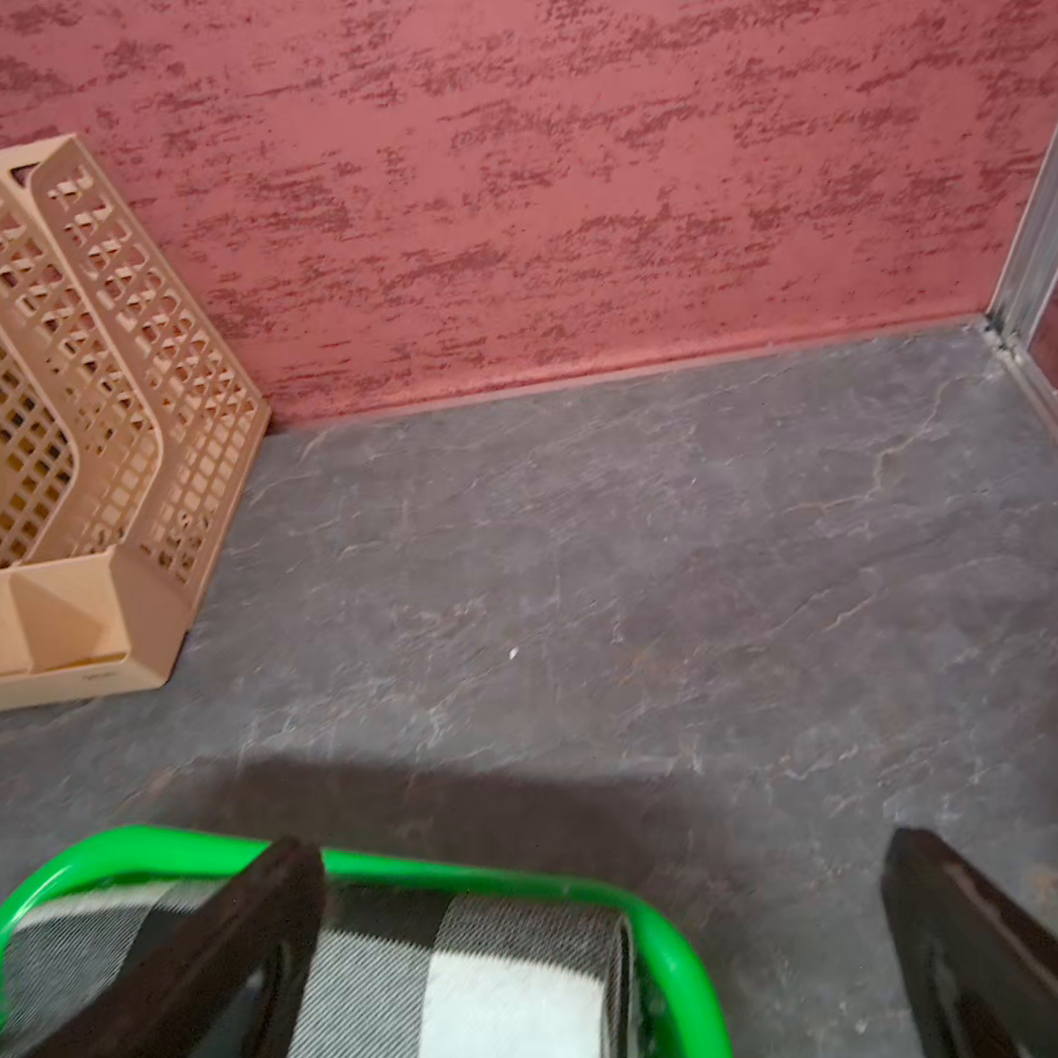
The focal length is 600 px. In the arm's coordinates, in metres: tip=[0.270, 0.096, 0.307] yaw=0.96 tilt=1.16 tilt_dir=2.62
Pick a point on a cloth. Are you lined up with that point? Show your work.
Cloth: at (446, 983)
Spot straight below the gripper: (686, 990)
Error right in the picture ≈ -0.085 m
Error up in the picture ≈ -0.001 m
Picture right, in the arm's axes = (cos(yaw), sin(yaw)) = (cos(0.96), sin(0.96)) = (0.574, 0.819)
Picture up, in the arm's axes = (-sin(yaw), cos(yaw)) = (-0.819, 0.574)
Move = error right × picture right + error up × picture up = -0.085 × (0.574, 0.819) + (-0.001) × (-0.819, 0.574) = (-0.048, -0.070) m
Target = tip + move = (0.270, 0.096) + (-0.048, -0.070) = (0.222, 0.026) m
Distance to move = √((-0.048)² + (-0.070)²) = 0.085 m
Lined up (within 0.02 m)? 0.085 ≥ 0.02, so no
